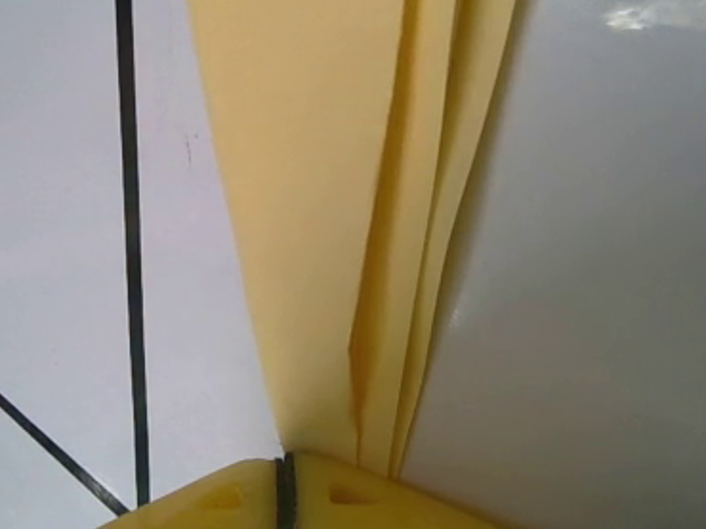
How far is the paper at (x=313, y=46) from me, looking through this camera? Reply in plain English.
It's 2.8 inches away.
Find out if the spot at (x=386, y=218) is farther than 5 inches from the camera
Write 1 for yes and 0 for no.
0
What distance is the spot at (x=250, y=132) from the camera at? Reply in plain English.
It's about 3.1 inches away.
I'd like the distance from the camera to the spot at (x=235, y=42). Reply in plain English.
Approximately 3.0 inches.
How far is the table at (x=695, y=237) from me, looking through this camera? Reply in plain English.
2.3 inches, roughly.
